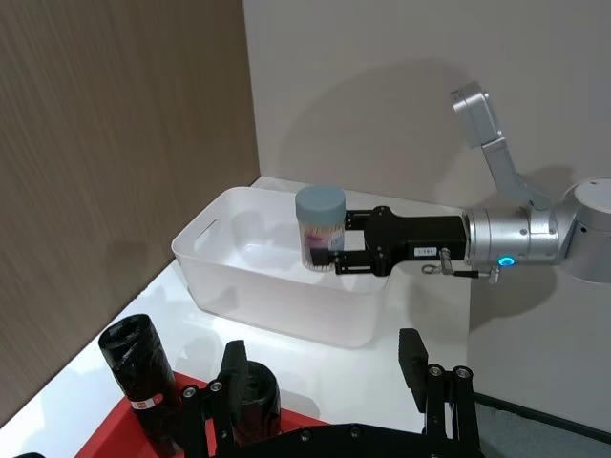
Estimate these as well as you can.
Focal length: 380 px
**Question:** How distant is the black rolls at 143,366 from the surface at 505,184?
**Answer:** 356 millimetres

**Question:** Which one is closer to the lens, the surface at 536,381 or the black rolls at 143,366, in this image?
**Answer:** the black rolls at 143,366

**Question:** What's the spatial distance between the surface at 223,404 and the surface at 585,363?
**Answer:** 1015 millimetres

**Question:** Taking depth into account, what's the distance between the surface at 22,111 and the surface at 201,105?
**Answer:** 312 millimetres

